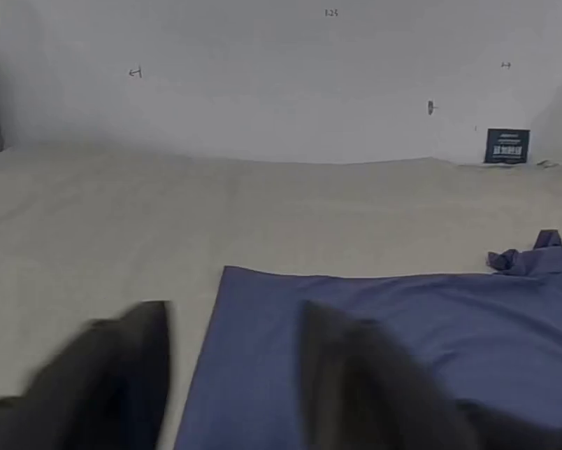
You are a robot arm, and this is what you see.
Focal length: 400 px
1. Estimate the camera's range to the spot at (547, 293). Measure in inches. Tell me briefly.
The depth of the spot at (547, 293) is 21.0 in.
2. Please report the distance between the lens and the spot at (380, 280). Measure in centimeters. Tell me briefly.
The camera is separated from the spot at (380, 280) by 59.4 cm.
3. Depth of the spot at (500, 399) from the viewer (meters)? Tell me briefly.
In this image, the depth of the spot at (500, 399) is roughly 0.383 m.
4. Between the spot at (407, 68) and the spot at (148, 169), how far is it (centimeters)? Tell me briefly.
Taking depth into account, the spot at (148, 169) and the spot at (407, 68) are 84.6 cm apart.
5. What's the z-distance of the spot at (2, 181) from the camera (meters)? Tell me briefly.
Relative to the camera, the spot at (2, 181) sits at a depth of 0.840 m.
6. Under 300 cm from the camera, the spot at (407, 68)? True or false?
true
